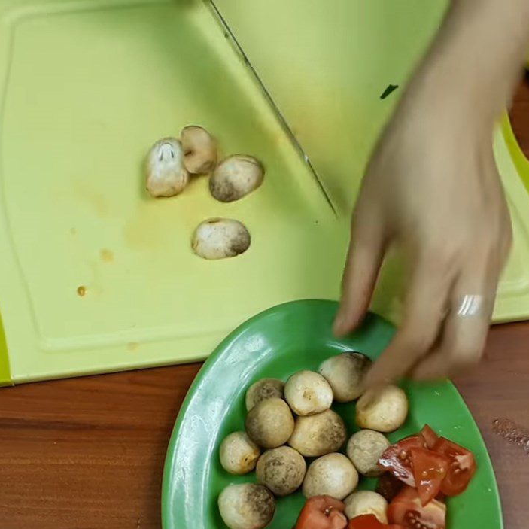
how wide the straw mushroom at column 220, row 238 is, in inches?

~0.9 in

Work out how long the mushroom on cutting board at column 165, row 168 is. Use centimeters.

~3.5 cm

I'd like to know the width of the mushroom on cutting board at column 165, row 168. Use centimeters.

~2.4 cm

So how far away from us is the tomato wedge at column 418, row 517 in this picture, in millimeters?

~576 mm

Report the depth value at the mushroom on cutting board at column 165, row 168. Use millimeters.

~672 mm

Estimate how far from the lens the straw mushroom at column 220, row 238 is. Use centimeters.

~66.3 cm

